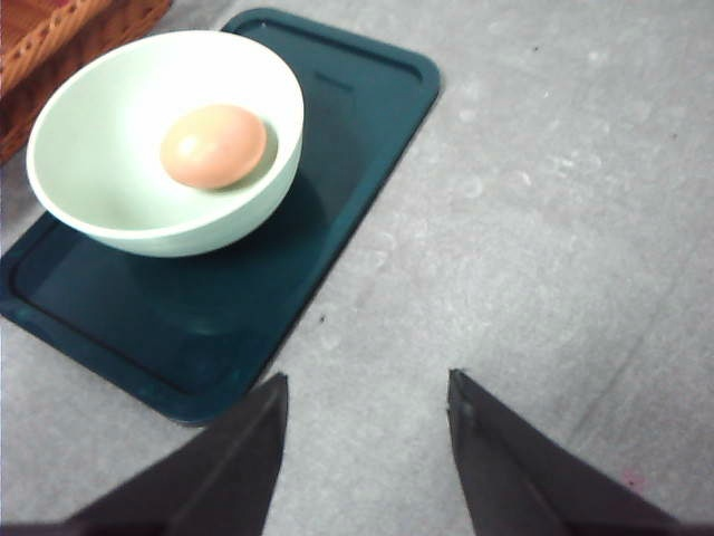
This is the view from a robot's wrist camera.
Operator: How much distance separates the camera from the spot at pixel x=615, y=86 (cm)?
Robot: 32.4 cm
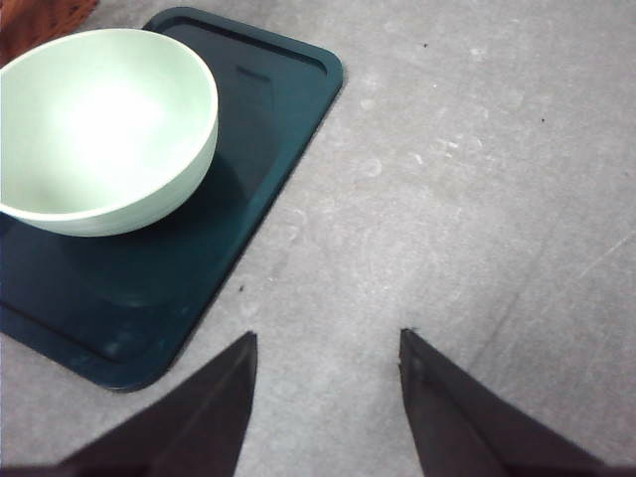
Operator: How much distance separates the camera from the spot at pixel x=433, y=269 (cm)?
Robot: 26.4 cm
